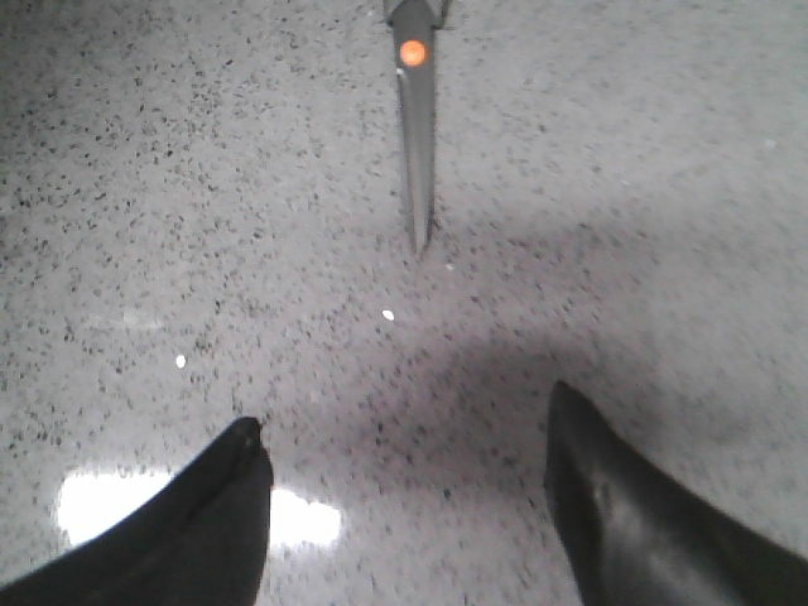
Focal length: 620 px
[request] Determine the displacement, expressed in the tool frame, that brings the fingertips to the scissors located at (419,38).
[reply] right 0.1 in / up 3.0 in / forward 6.8 in
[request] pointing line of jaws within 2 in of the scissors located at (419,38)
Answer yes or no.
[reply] no
